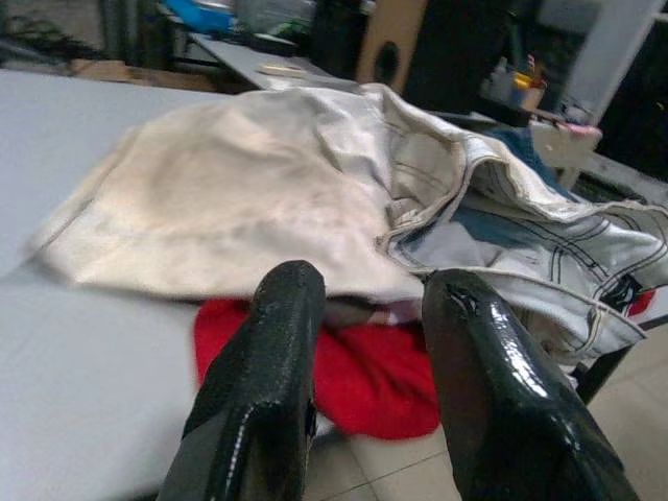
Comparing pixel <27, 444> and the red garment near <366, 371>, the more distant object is the red garment near <366, 371>.
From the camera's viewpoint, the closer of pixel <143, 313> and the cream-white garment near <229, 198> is pixel <143, 313>.
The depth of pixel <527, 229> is 0.377 m.
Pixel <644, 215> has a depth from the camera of 0.403 m.
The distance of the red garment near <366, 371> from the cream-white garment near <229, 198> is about 0.182 m.
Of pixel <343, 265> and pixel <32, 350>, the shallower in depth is pixel <32, 350>.
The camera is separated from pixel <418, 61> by 1.012 m.
